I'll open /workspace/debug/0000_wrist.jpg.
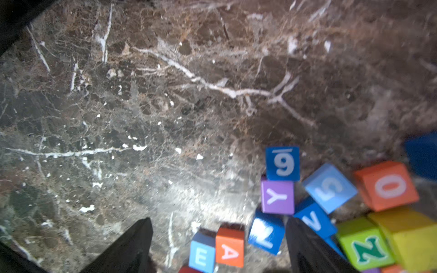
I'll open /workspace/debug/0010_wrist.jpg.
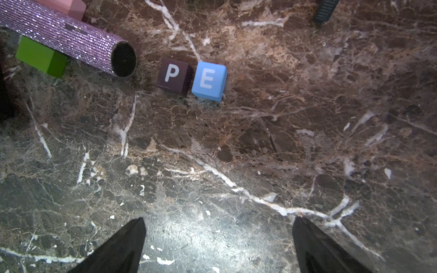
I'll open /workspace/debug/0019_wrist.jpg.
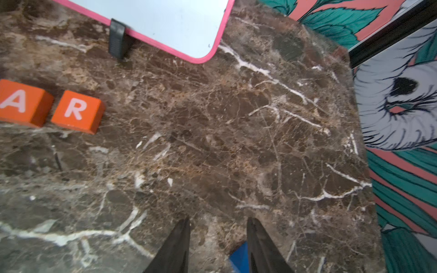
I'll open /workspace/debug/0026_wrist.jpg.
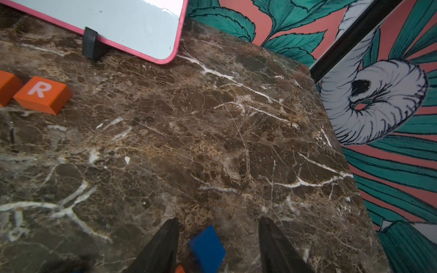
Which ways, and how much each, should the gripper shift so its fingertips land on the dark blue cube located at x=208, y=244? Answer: 0.009m to the left, 0.061m down and 0.027m forward, relative to the hand.
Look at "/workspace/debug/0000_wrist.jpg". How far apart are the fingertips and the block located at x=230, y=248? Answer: That's about 0.092m.
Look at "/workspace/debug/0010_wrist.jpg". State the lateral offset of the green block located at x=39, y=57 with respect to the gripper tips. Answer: 0.213m to the left or so.
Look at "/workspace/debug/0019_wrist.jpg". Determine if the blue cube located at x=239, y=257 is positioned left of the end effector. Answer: No.
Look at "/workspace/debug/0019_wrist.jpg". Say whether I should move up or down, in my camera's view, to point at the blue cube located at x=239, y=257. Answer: Down from the camera's view.
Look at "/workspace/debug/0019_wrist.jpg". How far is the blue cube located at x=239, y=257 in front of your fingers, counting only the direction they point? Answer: 0.037m from the fingertips.
